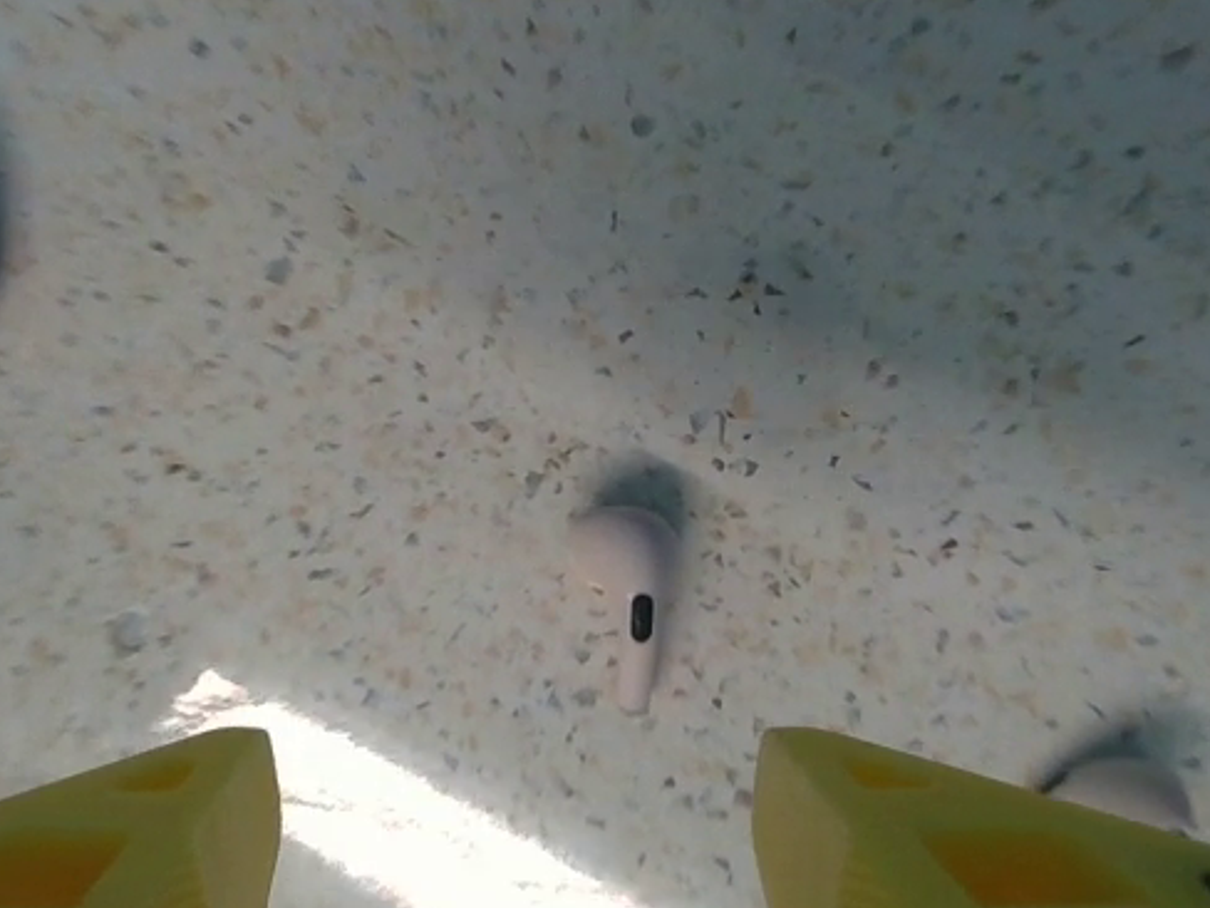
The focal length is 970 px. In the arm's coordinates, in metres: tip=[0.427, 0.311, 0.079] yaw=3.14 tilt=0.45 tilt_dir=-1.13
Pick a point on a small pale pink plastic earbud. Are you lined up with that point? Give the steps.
Small pale pink plastic earbud: at (626, 547)
Where the gripper would land: (592, 608)
Gap right in the image: about 0.006 m
Gap up in the image: about 0.013 m
Image right, in the arm's axes = (cos(yaw), sin(yaw)) = (cos(3.14), sin(3.14)) = (-1.000, 0.002)
Image up, in the arm's axes = (-sin(yaw), cos(yaw)) = (-0.002, -1.000)
Move = gap right * image right + gap up * image up = 0.006 * (-1.000, 0.002) + 0.013 * (-0.002, -1.000) = (-0.006, -0.013) m
New position = tip + move = (0.427, 0.311) + (-0.006, -0.013) = (0.421, 0.298) m
Distance to move = sqrt((-0.006)^2 + (-0.013)^2) = 0.014 m
Lined up (within 0.02 m)? 0.014 < 0.02, so yes
